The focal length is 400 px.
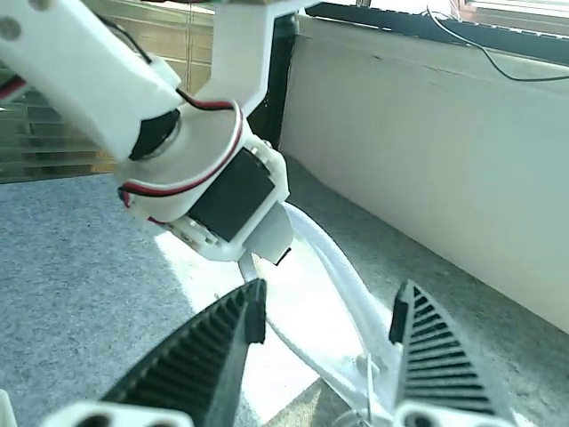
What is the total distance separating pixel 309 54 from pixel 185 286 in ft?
1.56

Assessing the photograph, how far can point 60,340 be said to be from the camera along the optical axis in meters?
0.34

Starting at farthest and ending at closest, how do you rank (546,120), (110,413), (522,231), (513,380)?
(522,231) > (546,120) > (513,380) > (110,413)

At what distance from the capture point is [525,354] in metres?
0.41

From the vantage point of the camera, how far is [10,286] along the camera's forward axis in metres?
0.39

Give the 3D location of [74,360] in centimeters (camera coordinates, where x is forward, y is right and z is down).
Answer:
(32.3, -17.7, 11.8)

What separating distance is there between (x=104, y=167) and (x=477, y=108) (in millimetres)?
566

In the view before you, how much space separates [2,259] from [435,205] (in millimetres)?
523

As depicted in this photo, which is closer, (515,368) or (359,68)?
(515,368)

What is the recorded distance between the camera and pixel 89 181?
0.61 metres

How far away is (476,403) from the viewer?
0.259 feet

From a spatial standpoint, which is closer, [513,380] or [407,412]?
[407,412]

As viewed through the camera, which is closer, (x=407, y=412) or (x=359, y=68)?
(x=407, y=412)

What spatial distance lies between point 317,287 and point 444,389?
0.38 m

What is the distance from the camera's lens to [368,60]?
1.967ft

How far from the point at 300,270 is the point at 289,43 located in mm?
453

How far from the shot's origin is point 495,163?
1.569 feet

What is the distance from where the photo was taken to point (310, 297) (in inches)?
17.24

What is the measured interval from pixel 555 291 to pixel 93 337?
0.48 meters

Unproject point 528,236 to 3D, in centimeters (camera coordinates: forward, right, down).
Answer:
(46.4, 27.0, 2.6)

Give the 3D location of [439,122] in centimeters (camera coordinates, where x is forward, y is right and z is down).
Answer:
(52.6, 19.0, -12.0)

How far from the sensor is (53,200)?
1.781 ft

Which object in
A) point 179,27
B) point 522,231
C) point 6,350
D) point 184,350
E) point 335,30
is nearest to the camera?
point 184,350
